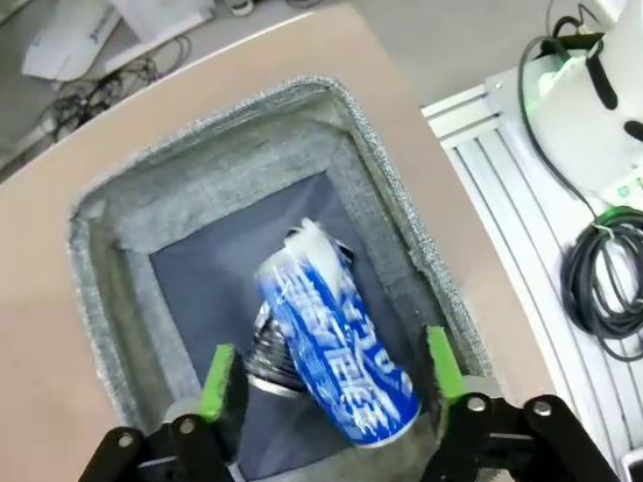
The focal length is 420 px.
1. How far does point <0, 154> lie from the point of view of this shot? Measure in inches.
55.9 inches from the camera.
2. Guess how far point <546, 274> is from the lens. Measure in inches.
That's 17.2 inches.
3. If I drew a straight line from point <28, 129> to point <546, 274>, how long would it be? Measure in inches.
Just about 72.4 inches.
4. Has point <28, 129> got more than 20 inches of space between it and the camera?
yes
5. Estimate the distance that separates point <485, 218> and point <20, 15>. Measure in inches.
I'd say 95.0 inches.
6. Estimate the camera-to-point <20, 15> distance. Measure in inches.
About 62.8 inches.
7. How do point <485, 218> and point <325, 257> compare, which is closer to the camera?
Point <325, 257> is nearer.
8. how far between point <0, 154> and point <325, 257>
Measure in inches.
My estimate is 72.6 inches.
